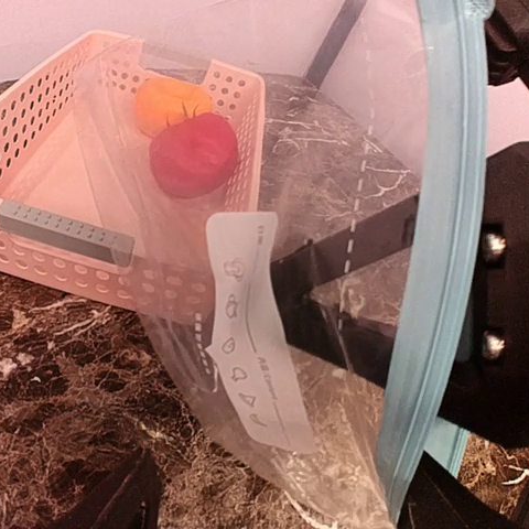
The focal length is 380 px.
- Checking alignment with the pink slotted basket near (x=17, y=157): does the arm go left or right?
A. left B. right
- A.
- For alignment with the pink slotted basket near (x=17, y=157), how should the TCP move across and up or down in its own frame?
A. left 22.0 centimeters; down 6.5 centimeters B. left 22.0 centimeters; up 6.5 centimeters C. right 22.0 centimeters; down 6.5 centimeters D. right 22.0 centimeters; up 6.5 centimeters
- B.
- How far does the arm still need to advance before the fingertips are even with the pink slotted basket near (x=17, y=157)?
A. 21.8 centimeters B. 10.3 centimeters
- A.
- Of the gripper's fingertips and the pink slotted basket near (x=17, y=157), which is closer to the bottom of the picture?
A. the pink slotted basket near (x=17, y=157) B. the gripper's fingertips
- B.
